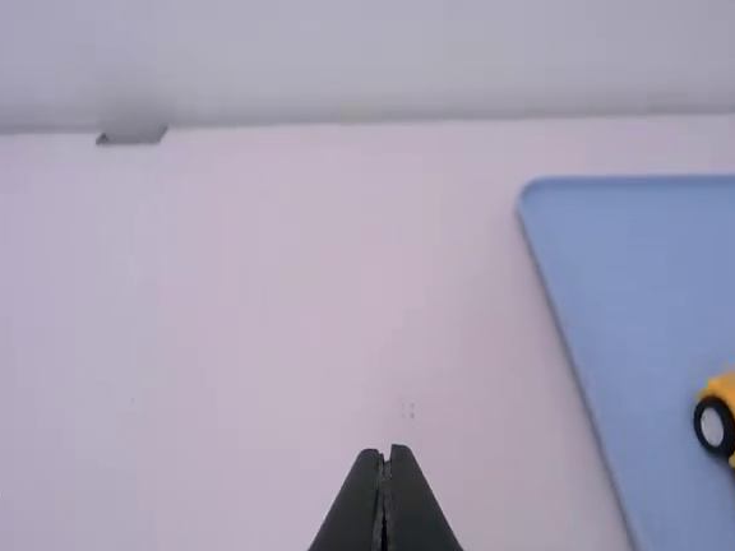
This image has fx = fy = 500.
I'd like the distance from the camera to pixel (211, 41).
about 49.0cm

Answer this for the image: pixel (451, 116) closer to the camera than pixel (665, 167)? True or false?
false

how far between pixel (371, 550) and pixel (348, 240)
about 31.8cm

